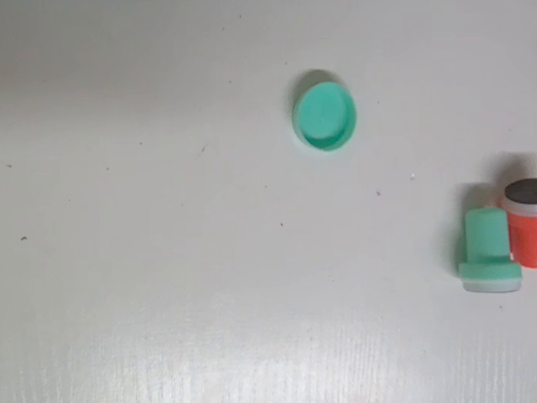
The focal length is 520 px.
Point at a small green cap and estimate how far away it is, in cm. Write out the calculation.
Location: (324, 115)
Edges: (303, 94), (349, 139)
Size in the image = sqrt((349 - 303)^2 + (139 - 94)^2) = 64 px
Real size: about 2.7 cm
Distance = focal length * real size / size in the image = 520 * 2.7 / 64 = 21.9 cm
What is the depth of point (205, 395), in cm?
22.3
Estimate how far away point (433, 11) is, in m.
0.227
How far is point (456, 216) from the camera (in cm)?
24.4
